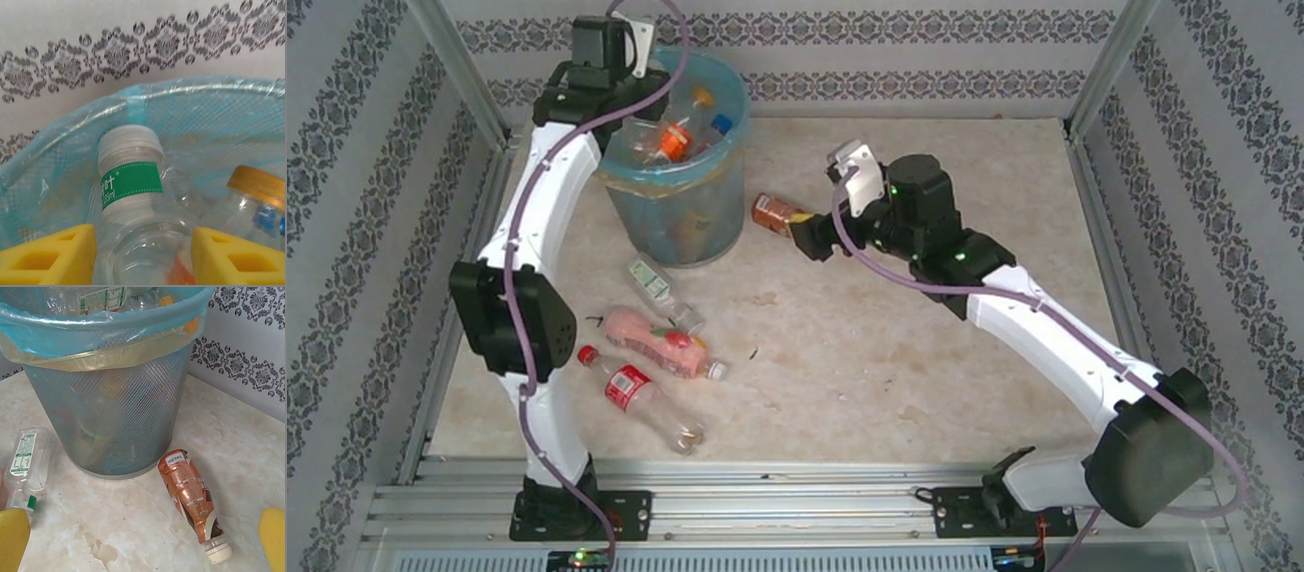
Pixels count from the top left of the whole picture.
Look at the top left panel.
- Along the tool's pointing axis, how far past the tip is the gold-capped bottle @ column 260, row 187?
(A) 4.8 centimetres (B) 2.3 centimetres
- (A) 4.8 centimetres
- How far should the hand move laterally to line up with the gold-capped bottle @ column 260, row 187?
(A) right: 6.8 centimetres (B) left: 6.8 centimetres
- (A) right: 6.8 centimetres
